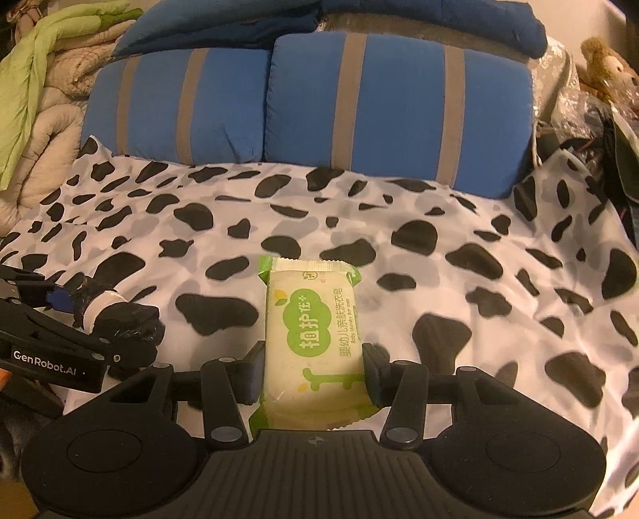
Compute the depth difference, point (70, 197) minus point (413, 90). -> 8.1 cm
which is deeper point (303, 416) or point (266, 110) -> point (266, 110)
Depth to point (550, 355), please. -> 25.9 cm
Between point (266, 110) and point (413, 90), how far is it? -> 32.1 cm
How much extra depth does point (411, 271) have over point (169, 372)? -> 28.9 cm
What's the 3D distance point (411, 271) to point (303, 416)? -> 29.9 cm
